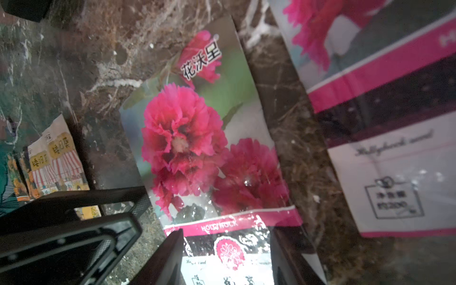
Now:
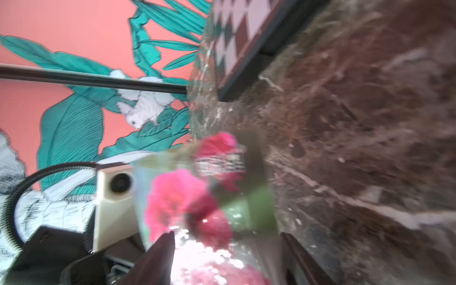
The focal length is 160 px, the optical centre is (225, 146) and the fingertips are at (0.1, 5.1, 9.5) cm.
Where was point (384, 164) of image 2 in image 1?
[174, 34]
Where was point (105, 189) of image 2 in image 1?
out of view
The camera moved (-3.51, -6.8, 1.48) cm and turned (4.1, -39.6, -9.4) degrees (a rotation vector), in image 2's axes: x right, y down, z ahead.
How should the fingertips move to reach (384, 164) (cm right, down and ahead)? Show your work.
Match in image 1: (174, 34)
Lens distortion: small
Without the rotation = (174, 34) rotated by (-4.1, 39.6, 9.4) degrees = (308, 47)
Shift in y = 47 - 164 = -117 px
Pixels from centre = 47 - 146 = -99 px
Depth = (focal length * move down - pixels from centre * move ahead) / shift = (160 * (-6.8) - (-99) * 1.48) / (-117) = (-1088 - (-146.52)) / (-117) = -941.48 / (-117) = 8.0 cm
Right of the camera = (x - centre x) * depth / focal length = (384 - 225) * 8.0 / 160 = 8.0 cm
Down from the camera = (y - centre y) * depth / focal length = (164 - 146) * 8.0 / 160 = 0.9 cm
From the fingertips = (right, down, depth) - fingertips = (8.0, 0.9, 8.0) - (0.1, 5.1, 9.5) = (7.9, -4.2, -1.5) cm
If I closed now, would that point be between the fingertips? no
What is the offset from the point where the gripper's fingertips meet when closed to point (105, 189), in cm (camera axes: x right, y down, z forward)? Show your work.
Match in image 1: out of view, so can't triangulate
Depth by eye ≈ 14.9 cm
Right of the camera ≈ -11.2 cm
Down from the camera ≈ 3.7 cm
From the fingertips = (right, down, depth) - fingertips = (-11.2, 3.7, 14.9) - (0.1, 5.1, 9.5) = (-11.3, -1.4, 5.4) cm
If I closed now, would that point be between the fingertips? no
